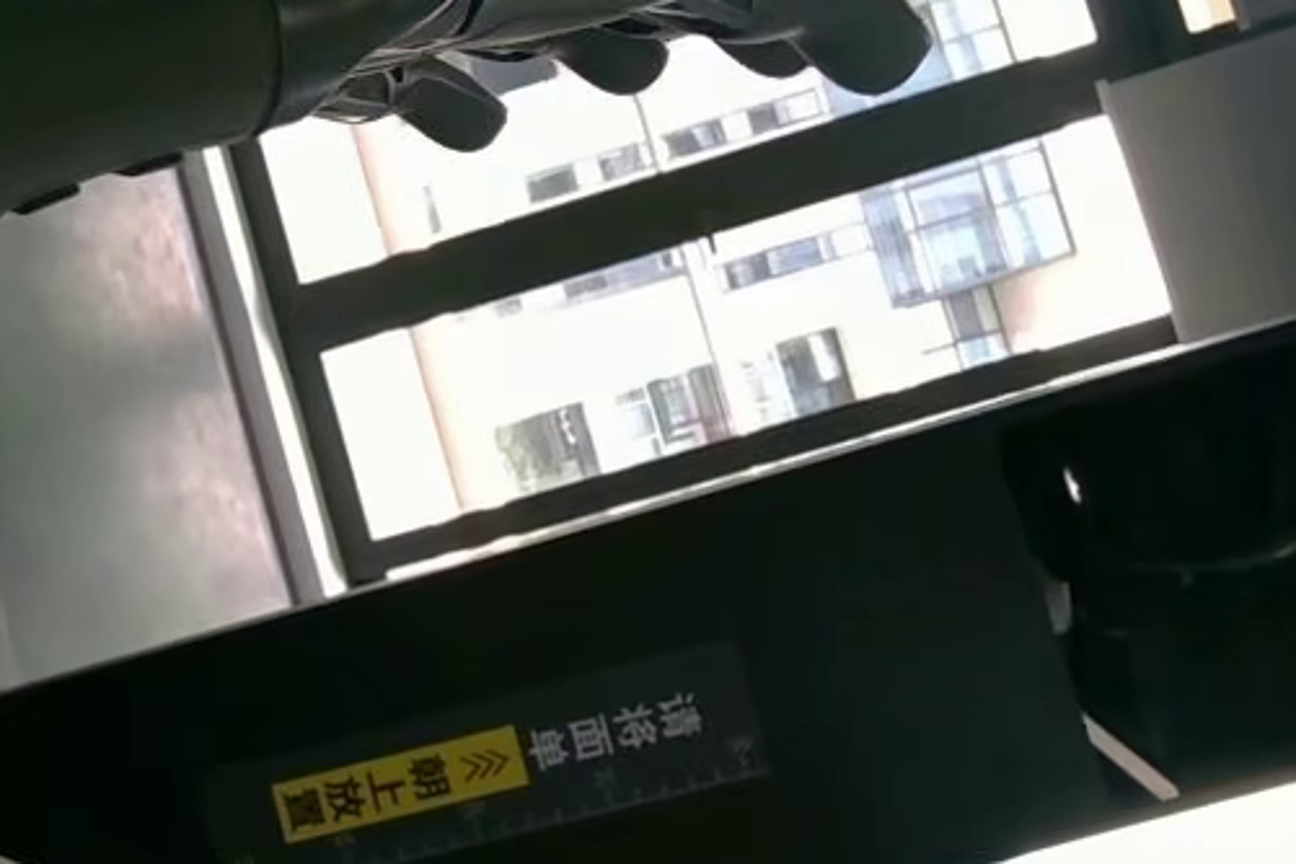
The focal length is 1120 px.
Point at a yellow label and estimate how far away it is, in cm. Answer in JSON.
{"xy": [466, 766], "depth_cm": 35.4}
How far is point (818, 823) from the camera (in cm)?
34.0
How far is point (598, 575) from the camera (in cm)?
35.4
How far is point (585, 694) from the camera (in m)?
0.352
